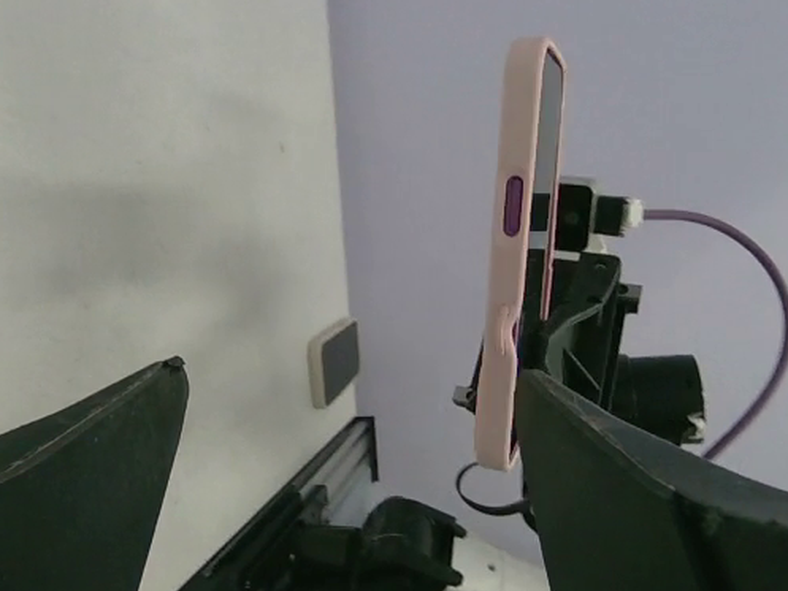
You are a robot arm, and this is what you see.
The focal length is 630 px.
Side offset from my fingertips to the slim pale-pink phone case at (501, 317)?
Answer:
Around 4.9 centimeters right.
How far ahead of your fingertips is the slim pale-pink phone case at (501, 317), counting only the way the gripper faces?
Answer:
That'd be 4.8 centimeters.
